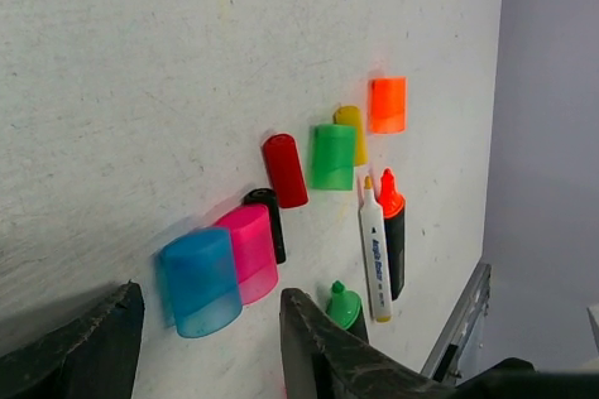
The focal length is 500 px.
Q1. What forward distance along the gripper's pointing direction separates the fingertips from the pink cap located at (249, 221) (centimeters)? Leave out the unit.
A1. 4

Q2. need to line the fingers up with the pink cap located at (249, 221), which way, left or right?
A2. right

